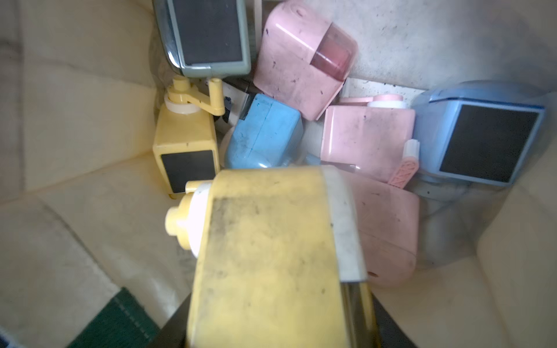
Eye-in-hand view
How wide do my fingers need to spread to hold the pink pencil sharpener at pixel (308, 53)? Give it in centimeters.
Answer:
Roughly 7.4 cm.
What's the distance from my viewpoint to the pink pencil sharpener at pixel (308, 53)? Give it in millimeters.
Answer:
Roughly 152 mm.
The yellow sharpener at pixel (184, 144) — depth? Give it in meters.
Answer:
Roughly 0.150 m.
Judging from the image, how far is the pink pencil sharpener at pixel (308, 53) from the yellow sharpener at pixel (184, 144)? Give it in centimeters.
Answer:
Roughly 11.6 cm.
